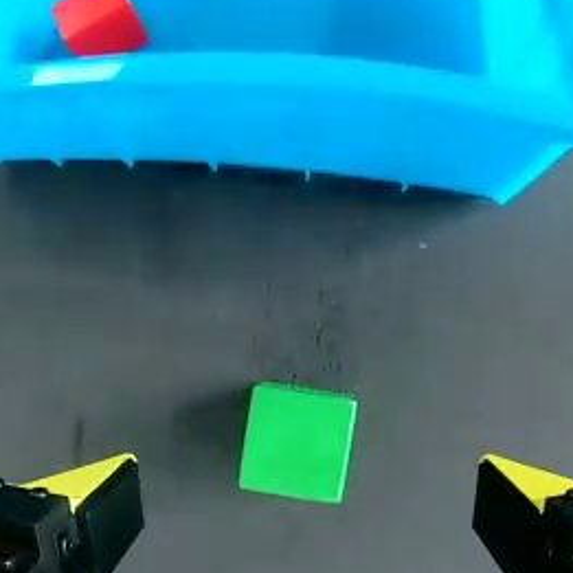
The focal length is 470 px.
### Is the red cube at (x=97, y=23) down or up from the green cube at (x=297, y=444) as it appears in the image?
up

### If the camera stays put, does the red cube at (x=97, y=23) need to go right or left to end up horizontally centred?
right

### I'm curious, is the green cube at (x=297, y=444) wider than 1.5 centimetres? True or false?
true

### For the red cube at (x=97, y=23) to end up at the green cube at (x=297, y=444), does it shift right or left?
right

